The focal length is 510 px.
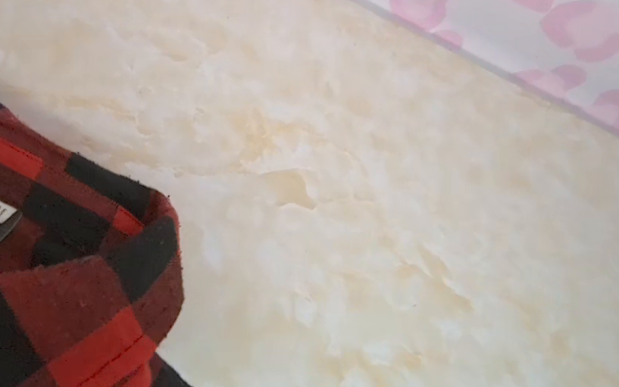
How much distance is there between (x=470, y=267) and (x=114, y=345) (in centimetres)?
29.7

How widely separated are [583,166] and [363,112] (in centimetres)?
22.1

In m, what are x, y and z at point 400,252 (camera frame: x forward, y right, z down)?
(0.383, 0.057, 0.037)

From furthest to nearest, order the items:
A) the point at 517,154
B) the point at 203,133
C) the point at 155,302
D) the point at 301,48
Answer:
the point at 517,154 > the point at 301,48 > the point at 203,133 > the point at 155,302

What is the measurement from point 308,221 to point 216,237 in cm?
6.9

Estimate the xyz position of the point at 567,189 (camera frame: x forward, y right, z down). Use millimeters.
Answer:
(505, 209, -5)

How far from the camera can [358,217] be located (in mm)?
379

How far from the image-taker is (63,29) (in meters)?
0.33

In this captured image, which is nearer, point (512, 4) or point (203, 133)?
point (203, 133)

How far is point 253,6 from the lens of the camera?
0.43m

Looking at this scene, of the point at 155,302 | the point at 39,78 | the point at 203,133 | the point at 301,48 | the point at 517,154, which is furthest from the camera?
the point at 517,154

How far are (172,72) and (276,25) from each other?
0.379ft

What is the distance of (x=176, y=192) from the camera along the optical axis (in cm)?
31.5

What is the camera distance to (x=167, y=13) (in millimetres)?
380

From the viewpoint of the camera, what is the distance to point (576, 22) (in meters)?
0.54

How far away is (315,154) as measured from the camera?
0.39 metres

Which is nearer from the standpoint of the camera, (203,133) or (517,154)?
(203,133)

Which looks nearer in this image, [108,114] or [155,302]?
[155,302]

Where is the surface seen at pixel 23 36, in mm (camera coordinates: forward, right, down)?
(307, -193, -100)

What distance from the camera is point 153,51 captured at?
1.170 feet

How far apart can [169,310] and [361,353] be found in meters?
0.17

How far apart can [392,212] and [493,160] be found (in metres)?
0.13

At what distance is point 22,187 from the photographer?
0.20 meters
